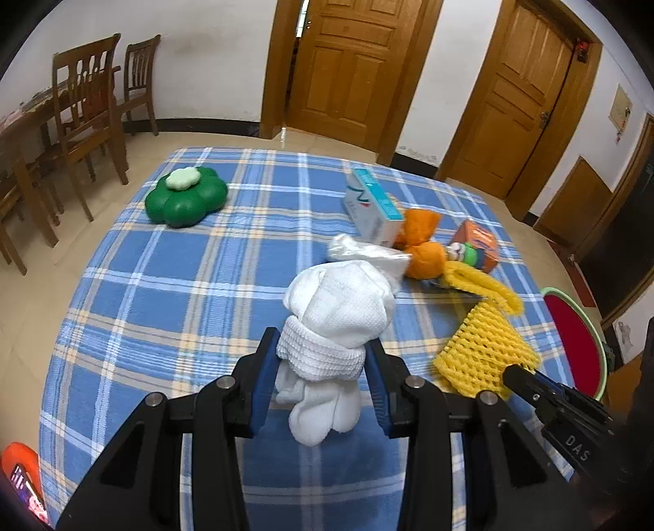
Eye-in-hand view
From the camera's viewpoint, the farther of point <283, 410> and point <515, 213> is point <515, 213>.
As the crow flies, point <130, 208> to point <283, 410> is 28 cm.
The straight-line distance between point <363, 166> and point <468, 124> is 156 cm.
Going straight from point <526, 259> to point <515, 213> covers 64 cm.
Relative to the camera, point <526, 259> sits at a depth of 137 cm.
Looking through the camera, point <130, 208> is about 23 cm away.
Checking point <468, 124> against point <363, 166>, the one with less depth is point <363, 166>.
